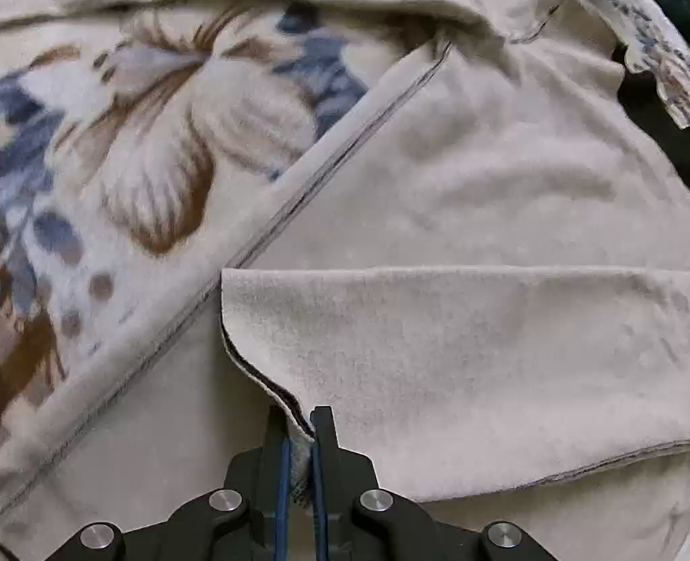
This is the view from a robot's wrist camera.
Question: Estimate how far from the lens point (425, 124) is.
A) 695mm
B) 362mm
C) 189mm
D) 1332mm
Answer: C)

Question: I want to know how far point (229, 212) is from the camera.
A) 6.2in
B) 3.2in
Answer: A)

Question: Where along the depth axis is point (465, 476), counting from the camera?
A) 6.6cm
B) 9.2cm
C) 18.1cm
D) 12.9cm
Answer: D)

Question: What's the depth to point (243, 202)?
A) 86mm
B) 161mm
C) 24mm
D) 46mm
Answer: B)

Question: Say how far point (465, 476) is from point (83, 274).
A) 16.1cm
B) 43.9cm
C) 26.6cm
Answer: A)

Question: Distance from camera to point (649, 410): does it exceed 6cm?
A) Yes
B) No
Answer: A)

